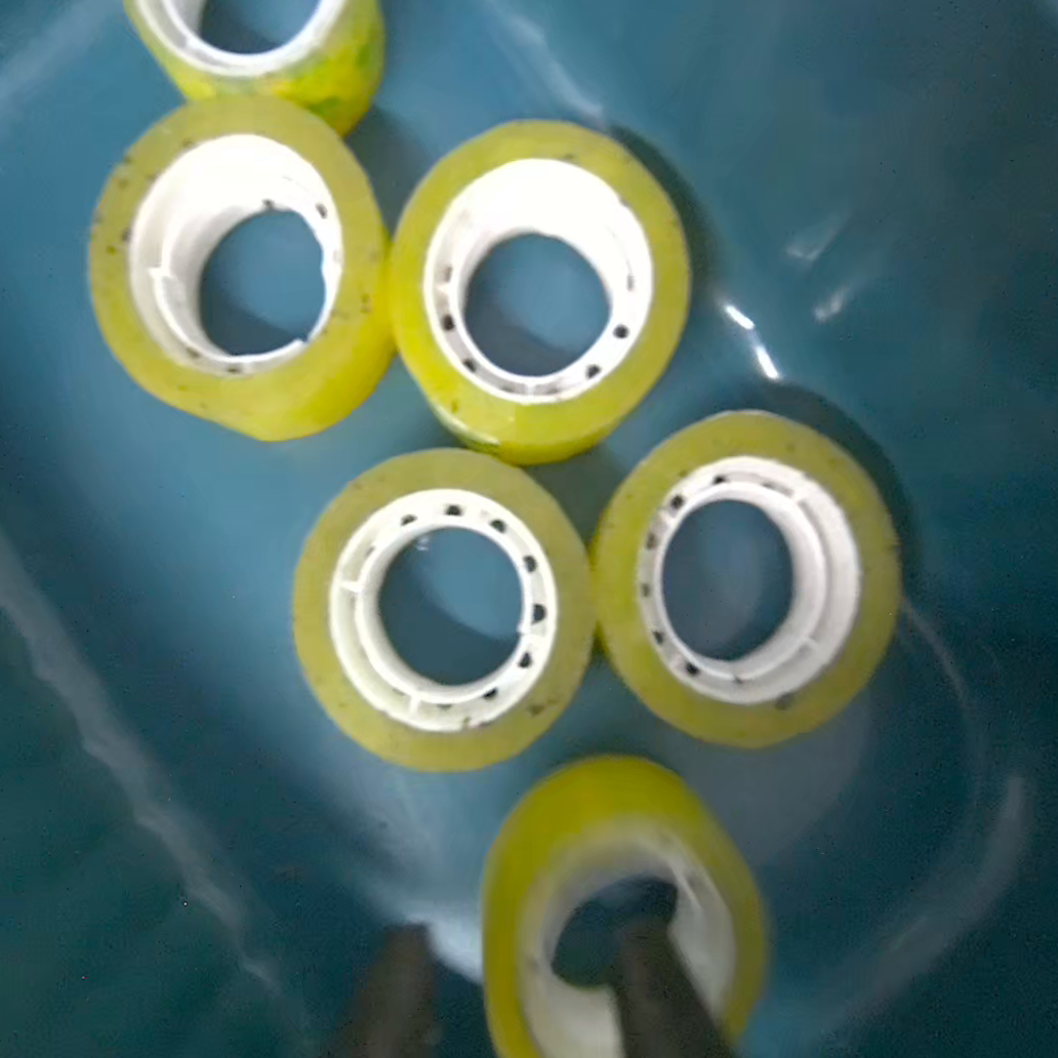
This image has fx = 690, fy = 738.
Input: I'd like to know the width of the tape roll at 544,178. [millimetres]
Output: 48
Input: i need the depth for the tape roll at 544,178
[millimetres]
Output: 111
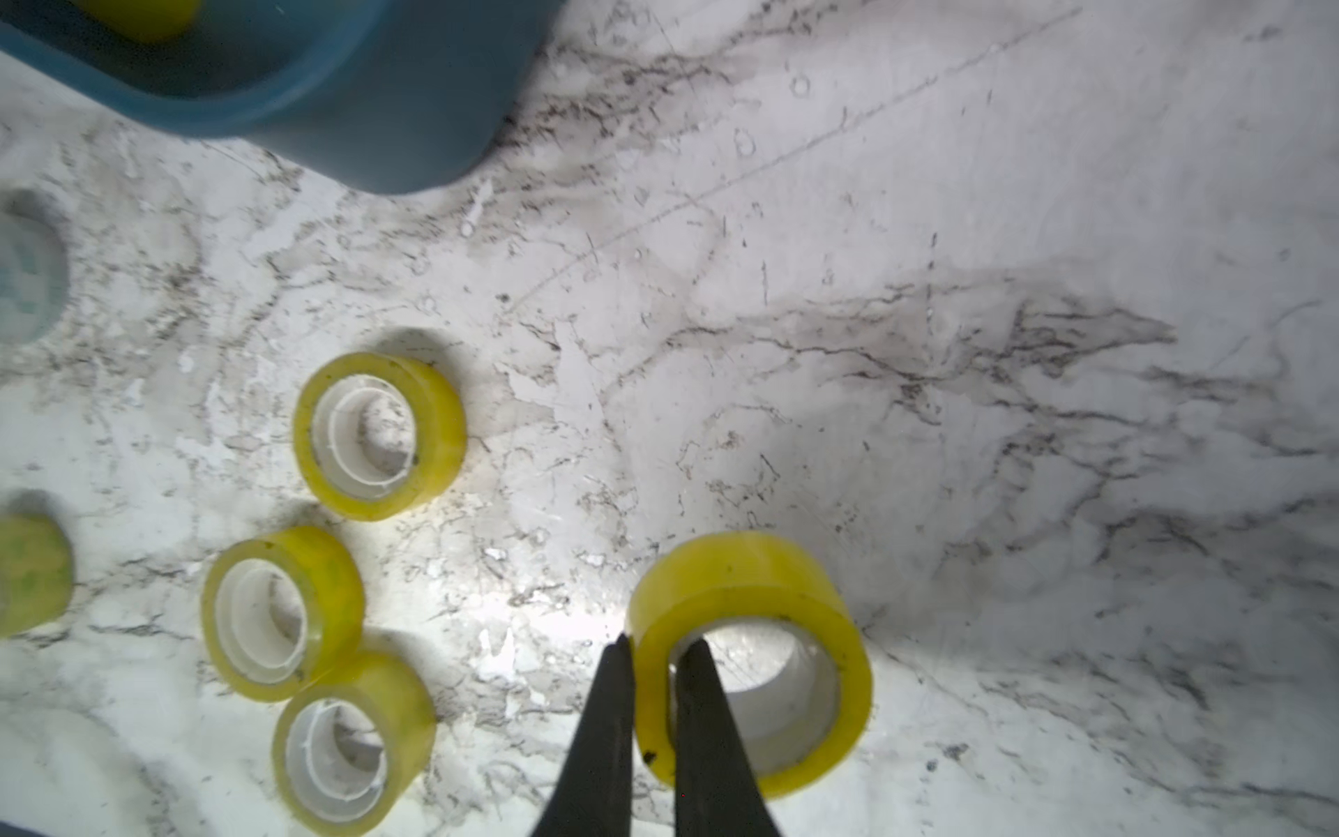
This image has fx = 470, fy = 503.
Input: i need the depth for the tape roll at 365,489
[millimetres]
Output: 147
